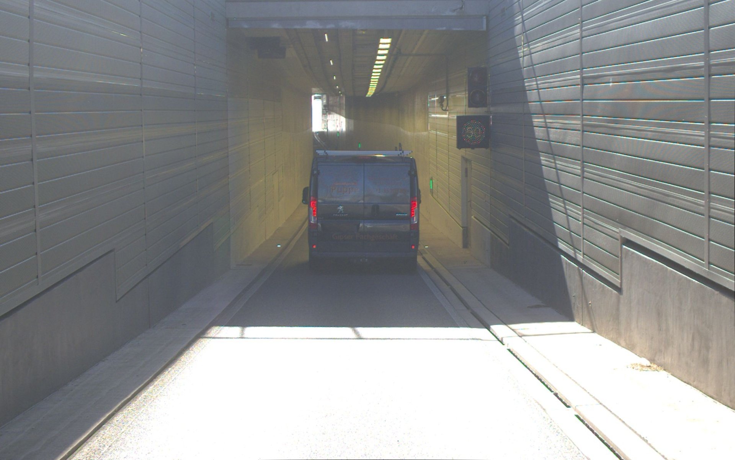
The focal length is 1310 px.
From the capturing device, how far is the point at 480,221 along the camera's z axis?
30.9 m

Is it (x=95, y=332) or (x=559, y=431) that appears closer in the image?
(x=559, y=431)

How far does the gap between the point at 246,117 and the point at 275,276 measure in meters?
4.44

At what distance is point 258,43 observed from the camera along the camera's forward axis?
28871 millimetres

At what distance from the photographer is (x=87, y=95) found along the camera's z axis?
11057 millimetres

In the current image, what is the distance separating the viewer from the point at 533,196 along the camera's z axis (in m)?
20.0

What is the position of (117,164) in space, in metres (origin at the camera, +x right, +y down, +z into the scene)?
(-2.32, -0.56, 12.28)

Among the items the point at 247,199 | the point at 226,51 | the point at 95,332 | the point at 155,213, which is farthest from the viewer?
the point at 247,199

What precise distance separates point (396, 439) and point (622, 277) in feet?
17.6

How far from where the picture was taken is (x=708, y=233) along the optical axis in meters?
9.72

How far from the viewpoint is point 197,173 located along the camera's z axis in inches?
714

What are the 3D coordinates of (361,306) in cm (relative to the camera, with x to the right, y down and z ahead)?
(-5, 108, 1747)

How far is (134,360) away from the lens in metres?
11.7

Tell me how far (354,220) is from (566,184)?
23.5ft

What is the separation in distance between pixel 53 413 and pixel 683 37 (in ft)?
18.4

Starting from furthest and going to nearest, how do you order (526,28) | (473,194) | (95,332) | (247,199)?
1. (473,194)
2. (247,199)
3. (526,28)
4. (95,332)

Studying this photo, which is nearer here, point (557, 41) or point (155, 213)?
point (155, 213)

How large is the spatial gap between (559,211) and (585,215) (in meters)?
1.92

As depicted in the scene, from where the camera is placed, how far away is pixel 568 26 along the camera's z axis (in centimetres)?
1617

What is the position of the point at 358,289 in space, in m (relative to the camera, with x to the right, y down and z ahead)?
(-0.11, 0.99, 20.21)

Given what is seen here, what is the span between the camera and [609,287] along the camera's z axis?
13.8 metres

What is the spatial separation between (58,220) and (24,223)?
37.8 inches

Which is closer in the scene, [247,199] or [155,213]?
[155,213]
